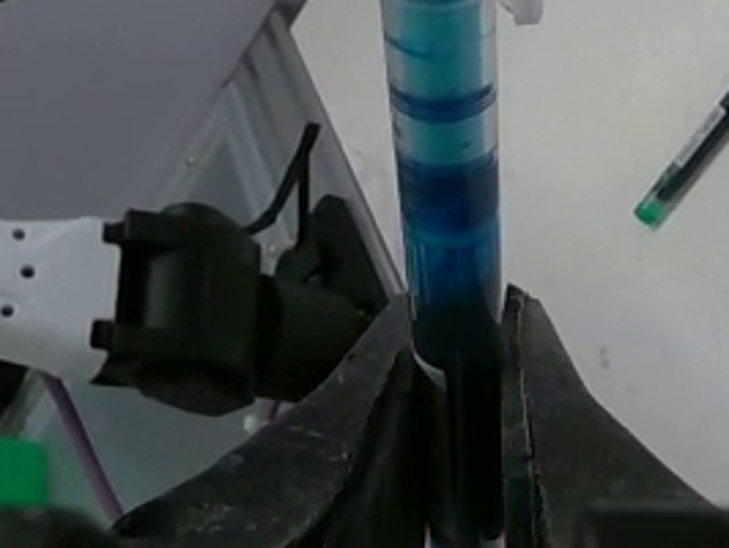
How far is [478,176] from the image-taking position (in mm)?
99

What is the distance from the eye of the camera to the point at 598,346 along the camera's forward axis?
0.457 metres

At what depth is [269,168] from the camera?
72.6 cm

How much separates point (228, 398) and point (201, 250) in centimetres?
7.0

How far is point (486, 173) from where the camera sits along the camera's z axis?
3.91 inches

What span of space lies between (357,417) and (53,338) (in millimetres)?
403

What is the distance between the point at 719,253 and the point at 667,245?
0.028 meters

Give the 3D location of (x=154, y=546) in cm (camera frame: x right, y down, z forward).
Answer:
(-0.7, 0.9, 3.8)

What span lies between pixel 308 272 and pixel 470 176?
0.540 metres

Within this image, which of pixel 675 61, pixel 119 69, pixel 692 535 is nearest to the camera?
pixel 692 535

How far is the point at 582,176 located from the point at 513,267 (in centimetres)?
5.7

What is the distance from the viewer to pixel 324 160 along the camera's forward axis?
26.55 inches

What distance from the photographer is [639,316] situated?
0.440 m

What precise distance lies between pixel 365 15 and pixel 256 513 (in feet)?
2.050

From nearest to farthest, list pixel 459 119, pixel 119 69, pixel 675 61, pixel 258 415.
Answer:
1. pixel 459 119
2. pixel 675 61
3. pixel 258 415
4. pixel 119 69

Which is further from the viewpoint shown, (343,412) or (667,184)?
(667,184)

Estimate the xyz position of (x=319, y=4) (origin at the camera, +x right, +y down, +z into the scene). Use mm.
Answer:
(-30, -184, 730)

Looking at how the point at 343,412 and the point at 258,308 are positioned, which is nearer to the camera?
the point at 343,412

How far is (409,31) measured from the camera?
0.088 meters

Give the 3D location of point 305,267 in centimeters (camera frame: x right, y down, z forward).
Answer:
(-3.3, -0.5, 64.1)

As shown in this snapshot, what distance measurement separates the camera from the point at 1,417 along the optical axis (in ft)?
3.465

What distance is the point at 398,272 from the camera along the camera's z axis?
1.929 feet
